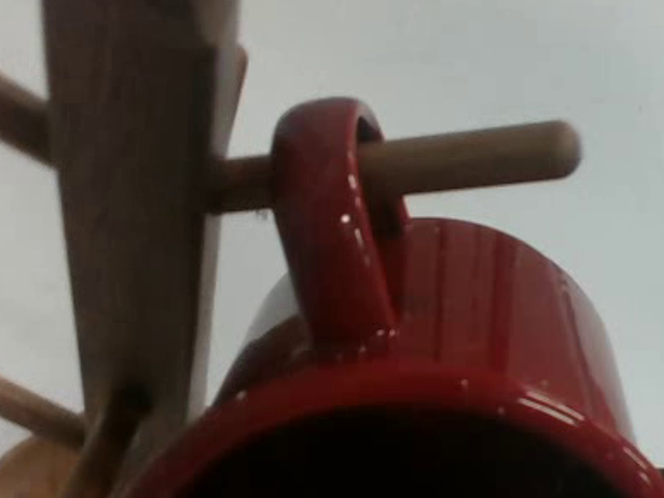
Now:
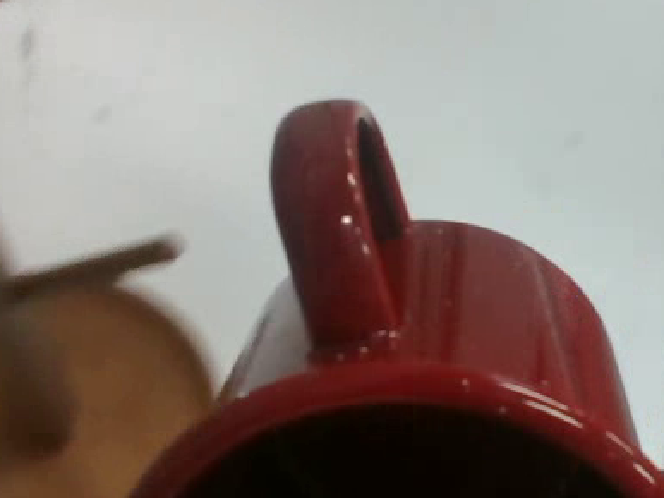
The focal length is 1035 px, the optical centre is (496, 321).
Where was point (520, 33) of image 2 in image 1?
out of view
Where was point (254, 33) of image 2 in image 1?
hidden
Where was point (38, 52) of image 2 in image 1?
hidden
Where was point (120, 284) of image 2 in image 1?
hidden
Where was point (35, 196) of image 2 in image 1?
hidden
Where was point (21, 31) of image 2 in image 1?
hidden
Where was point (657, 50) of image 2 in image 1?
out of view
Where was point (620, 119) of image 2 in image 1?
out of view
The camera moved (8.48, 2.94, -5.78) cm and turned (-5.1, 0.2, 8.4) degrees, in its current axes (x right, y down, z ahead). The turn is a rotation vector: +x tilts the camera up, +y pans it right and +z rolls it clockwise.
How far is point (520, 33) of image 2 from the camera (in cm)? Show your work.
Match in image 1: out of view, so can't triangulate
Depth ≈ 64.2 cm
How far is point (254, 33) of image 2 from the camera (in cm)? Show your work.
Match in image 1: hidden, so can't triangulate
Depth ≈ 59.7 cm
